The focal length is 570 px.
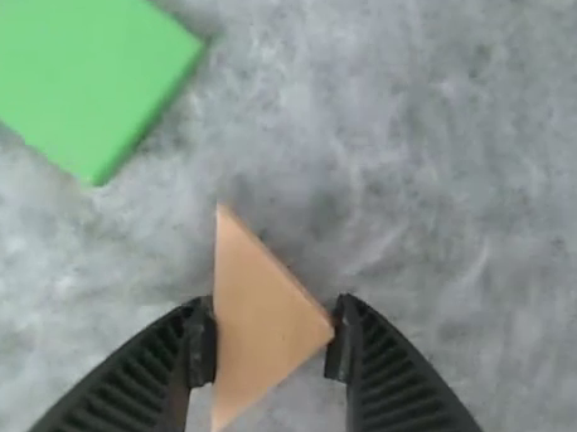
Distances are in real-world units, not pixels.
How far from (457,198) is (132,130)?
0.070 meters

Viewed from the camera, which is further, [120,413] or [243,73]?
[243,73]

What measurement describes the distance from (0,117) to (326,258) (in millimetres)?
71

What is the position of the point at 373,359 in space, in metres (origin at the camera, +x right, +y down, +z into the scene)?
(0.016, 0.026, 0.104)

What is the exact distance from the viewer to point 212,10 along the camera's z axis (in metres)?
0.116

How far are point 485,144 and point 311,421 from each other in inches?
2.89

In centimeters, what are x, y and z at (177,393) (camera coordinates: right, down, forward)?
(-2.0, 3.2, 10.0)

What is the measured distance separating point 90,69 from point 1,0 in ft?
0.063

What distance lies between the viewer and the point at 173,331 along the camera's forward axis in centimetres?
11.0

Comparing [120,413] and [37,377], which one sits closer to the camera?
[120,413]

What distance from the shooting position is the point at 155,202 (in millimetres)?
120

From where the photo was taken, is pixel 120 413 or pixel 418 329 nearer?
pixel 120 413

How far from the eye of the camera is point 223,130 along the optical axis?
119mm

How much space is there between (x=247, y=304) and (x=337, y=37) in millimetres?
58

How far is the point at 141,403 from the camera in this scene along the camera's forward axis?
0.093 meters

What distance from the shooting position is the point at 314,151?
12.1cm

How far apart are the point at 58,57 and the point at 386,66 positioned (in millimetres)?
65

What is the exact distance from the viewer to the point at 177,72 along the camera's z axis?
10.8cm

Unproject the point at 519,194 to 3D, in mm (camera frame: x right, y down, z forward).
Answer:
(51, -5, 126)

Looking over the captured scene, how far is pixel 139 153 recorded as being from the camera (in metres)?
0.119

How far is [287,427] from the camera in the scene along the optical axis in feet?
0.428
